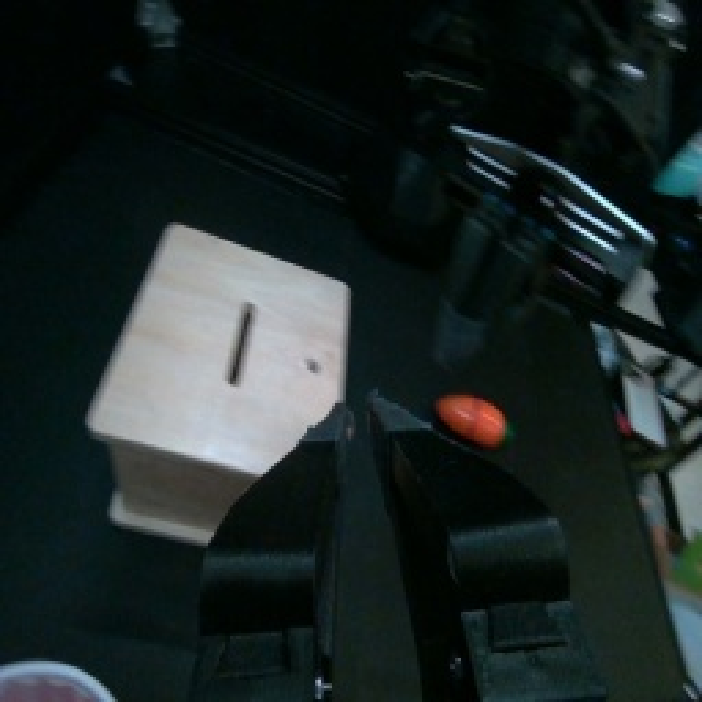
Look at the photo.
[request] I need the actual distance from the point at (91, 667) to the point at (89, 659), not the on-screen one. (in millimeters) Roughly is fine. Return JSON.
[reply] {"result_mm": 5}
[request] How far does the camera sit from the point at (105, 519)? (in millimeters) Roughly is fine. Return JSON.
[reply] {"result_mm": 322}
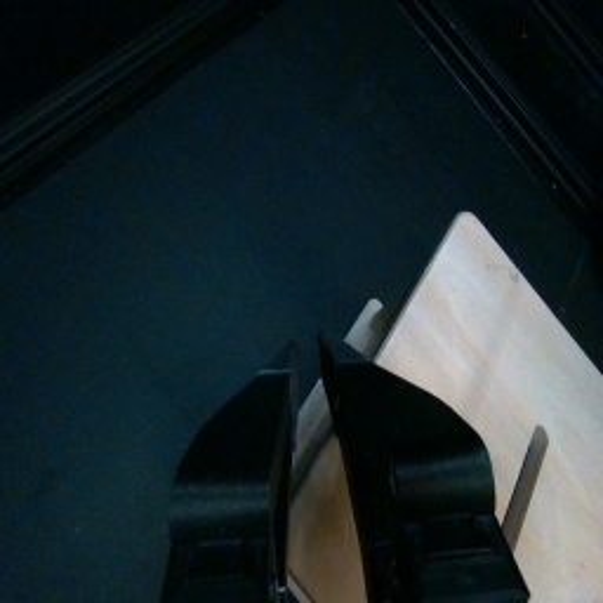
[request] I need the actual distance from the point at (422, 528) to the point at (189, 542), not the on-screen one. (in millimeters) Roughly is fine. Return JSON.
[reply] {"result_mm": 44}
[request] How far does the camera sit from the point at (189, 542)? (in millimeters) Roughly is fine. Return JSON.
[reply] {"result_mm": 69}
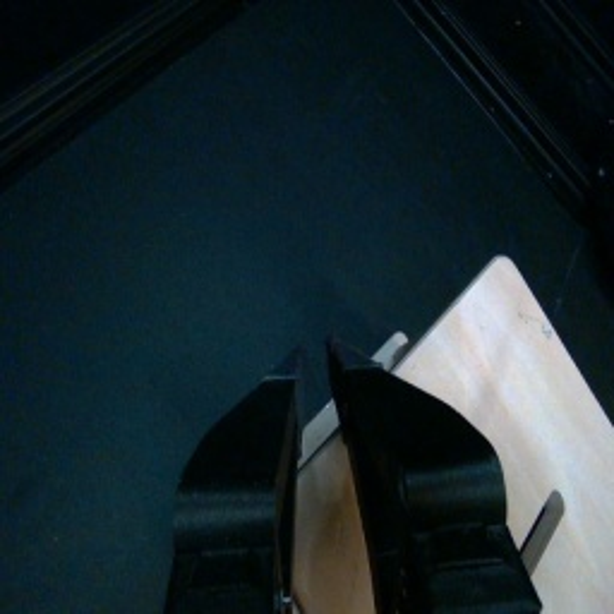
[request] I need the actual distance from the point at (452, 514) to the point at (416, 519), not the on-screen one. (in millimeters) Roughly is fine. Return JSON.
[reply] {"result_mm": 7}
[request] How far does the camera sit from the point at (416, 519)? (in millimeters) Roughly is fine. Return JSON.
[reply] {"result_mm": 71}
